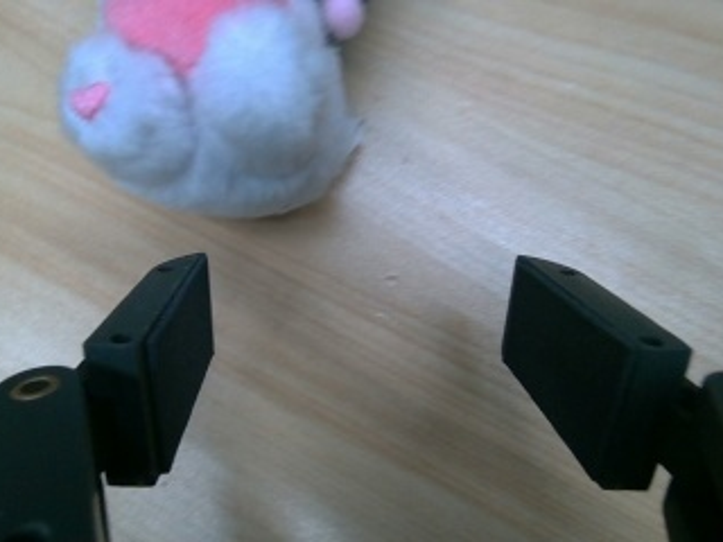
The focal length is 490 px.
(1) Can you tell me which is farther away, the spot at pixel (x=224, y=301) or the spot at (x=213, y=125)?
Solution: spot at pixel (x=224, y=301)
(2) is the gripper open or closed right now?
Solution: it's open, with a wide gap between the two jaws.
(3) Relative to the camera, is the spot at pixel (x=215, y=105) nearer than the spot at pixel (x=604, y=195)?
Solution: Yes.
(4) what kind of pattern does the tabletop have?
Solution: it has a light wood grain with streaky lines running diagonally.
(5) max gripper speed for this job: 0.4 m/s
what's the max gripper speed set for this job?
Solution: 0.4 m/s
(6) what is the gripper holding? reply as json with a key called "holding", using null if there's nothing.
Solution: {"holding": null}
